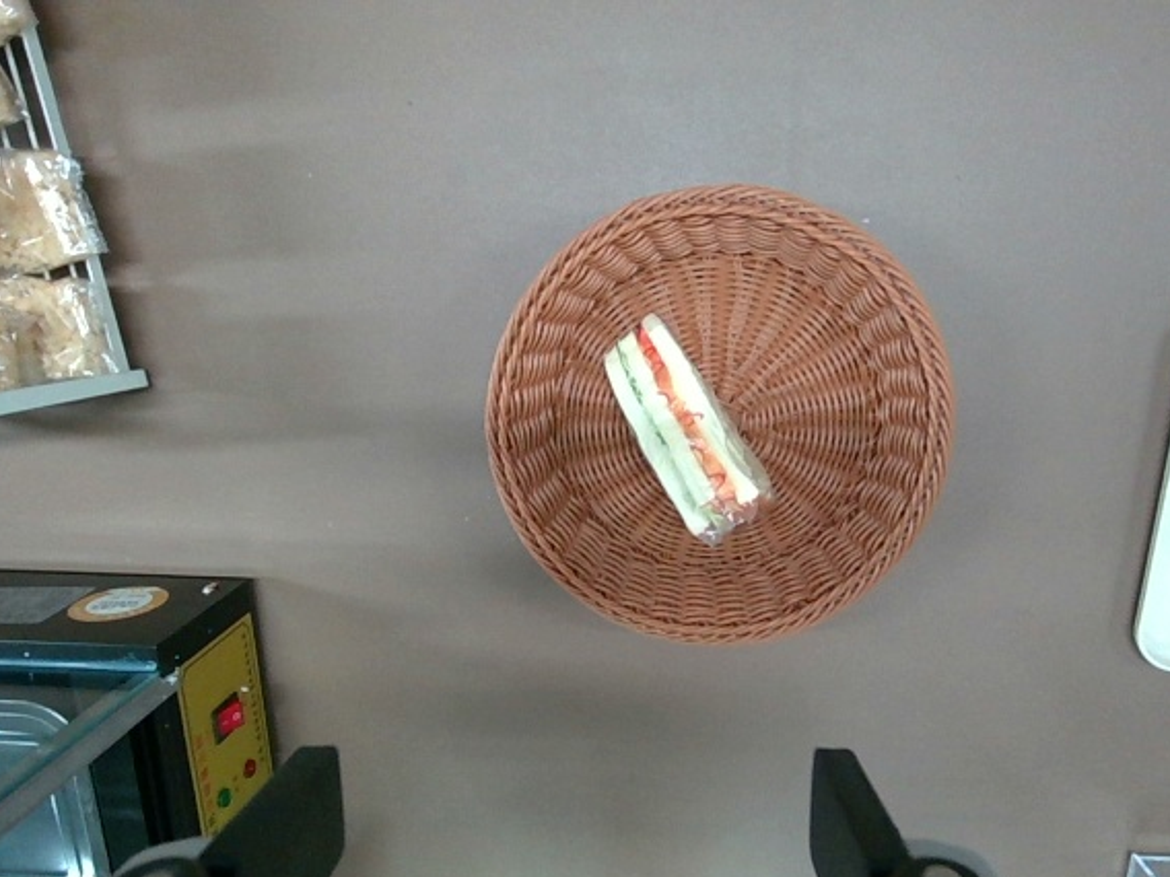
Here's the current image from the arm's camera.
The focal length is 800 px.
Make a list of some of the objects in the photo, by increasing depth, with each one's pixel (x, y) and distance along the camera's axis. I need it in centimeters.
wrapped sandwich: [715, 484]; 44.6 cm
brown wicker basket: [829, 359]; 52.8 cm

